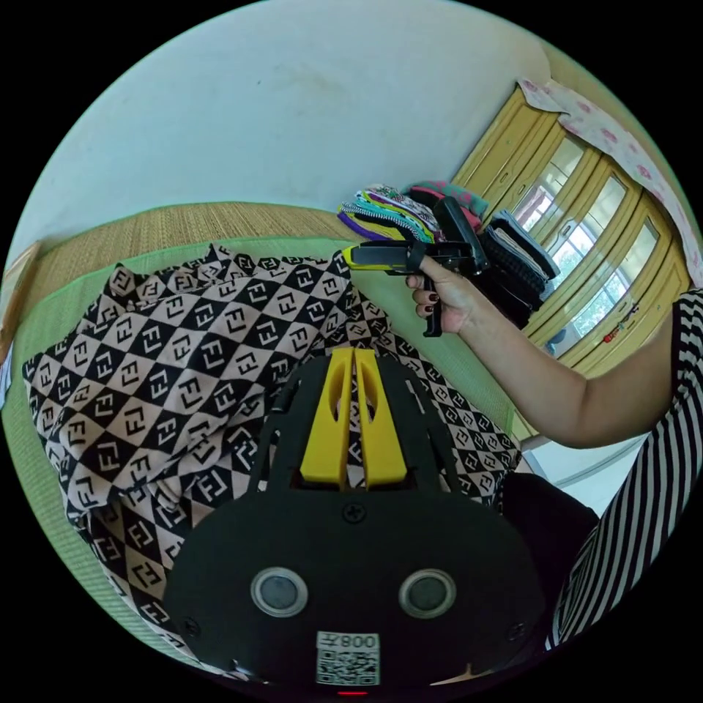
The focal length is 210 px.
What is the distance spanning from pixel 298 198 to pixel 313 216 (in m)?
0.12

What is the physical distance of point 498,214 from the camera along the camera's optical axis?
79.0 centimetres

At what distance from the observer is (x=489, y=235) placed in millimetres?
840

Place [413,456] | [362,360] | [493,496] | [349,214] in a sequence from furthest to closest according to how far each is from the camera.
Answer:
1. [349,214]
2. [493,496]
3. [362,360]
4. [413,456]

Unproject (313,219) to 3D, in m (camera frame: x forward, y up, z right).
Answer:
(0.690, 0.544, -0.171)

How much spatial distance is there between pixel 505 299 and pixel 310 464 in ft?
3.91

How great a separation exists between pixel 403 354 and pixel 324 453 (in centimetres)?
35.2

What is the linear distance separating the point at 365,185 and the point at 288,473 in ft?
3.96

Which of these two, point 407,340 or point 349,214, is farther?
point 349,214

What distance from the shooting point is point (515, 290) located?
33.37 inches

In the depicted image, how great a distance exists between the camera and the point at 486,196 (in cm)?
102.2

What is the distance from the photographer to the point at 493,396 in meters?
0.50

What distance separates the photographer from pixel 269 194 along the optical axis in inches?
23.21

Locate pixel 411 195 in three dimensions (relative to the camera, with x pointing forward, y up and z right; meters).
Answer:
(0.985, 0.975, 0.324)

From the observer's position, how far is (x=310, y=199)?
0.73 meters

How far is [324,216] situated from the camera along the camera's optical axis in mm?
761

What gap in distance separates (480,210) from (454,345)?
0.97 m

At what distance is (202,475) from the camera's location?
0.15 metres

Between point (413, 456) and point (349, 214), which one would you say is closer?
point (413, 456)

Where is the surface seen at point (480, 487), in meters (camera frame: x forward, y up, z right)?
(0.253, -0.205, 0.195)

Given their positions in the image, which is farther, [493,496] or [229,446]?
[493,496]

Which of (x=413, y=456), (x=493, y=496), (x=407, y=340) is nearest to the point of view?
(x=413, y=456)

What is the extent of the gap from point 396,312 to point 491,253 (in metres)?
0.83
